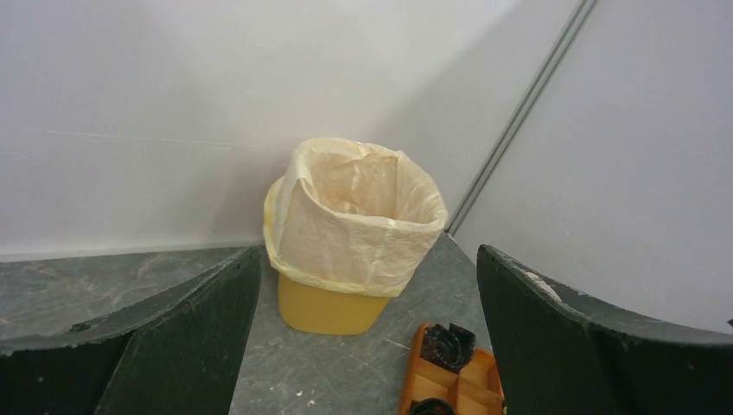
- If the gripper were to line up with the bag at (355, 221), would it shift left or right? Tell me briefly.
- Left, no doubt.
- The bag: how far in front of the fingers, along the direction the hand points? (Unit: inches) Tell me briefly.
- About 9.4 in.
